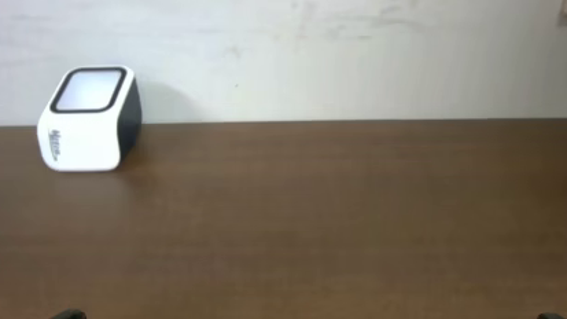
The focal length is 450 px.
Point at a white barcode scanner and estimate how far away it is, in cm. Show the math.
Pixel: (89, 118)
Edges: (40, 118), (140, 118)
Size in the image = 140 - 40 = 100 px
Real size: about 11.5 cm
Distance from the camera = focal length * real size / size in the image = 450 * 11.5 / 100 = 51.8 cm
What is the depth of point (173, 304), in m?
0.331
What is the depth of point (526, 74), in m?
0.604
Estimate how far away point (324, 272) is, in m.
0.359
